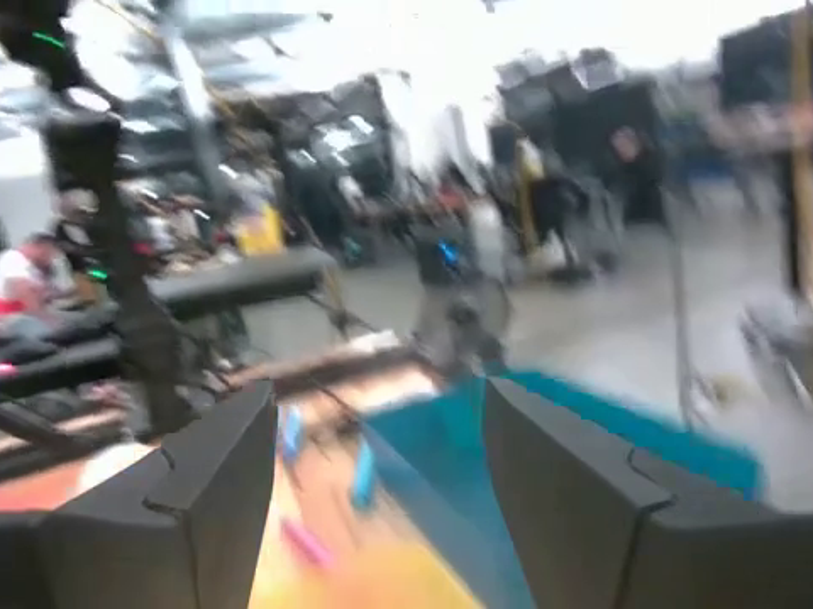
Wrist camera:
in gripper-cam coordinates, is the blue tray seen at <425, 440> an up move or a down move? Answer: down
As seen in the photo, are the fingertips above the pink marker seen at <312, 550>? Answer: yes
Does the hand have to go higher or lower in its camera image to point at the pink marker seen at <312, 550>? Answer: down
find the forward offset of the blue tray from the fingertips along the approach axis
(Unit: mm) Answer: 361
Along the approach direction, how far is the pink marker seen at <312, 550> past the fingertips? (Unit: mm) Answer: 239
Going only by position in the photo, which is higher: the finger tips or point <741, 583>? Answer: the finger tips
